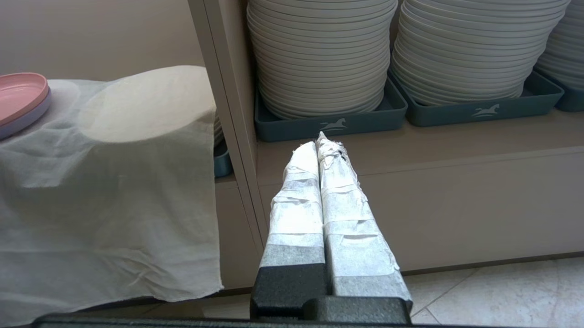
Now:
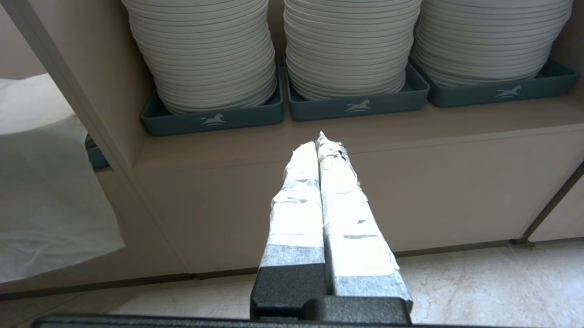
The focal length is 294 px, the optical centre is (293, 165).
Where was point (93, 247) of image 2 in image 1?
[200, 262]
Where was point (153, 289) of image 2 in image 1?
[231, 304]
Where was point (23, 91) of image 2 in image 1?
[123, 96]
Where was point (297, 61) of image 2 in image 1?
[417, 64]
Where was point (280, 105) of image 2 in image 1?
[403, 110]
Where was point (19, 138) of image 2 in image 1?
[143, 146]
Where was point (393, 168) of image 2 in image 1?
[520, 175]
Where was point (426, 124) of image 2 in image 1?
[555, 128]
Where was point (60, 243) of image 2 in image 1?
[167, 259]
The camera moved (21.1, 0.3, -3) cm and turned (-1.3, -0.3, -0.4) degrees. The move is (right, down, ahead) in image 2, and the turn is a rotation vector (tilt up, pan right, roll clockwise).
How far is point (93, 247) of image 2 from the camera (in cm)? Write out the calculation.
In image 1: (200, 262)
Lens distortion: small
Corrected for the turn = (200, 262) rotated by (1.3, 0.3, 0.4) degrees = (202, 254)
Disparity in x = 202 - 93 = 109 px
Pixels from centre = 202 - 293 = -91 px
Depth = (focal length · move right - pixels from centre · move ahead) / disparity = (294 · 21.1 - (-91) · (-3)) / 109 = (6203.4 - 273) / 109 = 5930.4 / 109 = 54.4 cm
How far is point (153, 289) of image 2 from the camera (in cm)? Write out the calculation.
In image 1: (231, 304)
Lens distortion: small
Corrected for the turn = (231, 304) rotated by (1.3, 0.3, 0.4) degrees = (232, 295)
Disparity in x = 232 - 153 = 79 px
Pixels from centre = 232 - 293 = -61 px
Depth = (focal length · move right - pixels from centre · move ahead) / disparity = (294 · 21.1 - (-61) · (-3)) / 79 = (6203.4 - 183) / 79 = 6020.4 / 79 = 76.2 cm
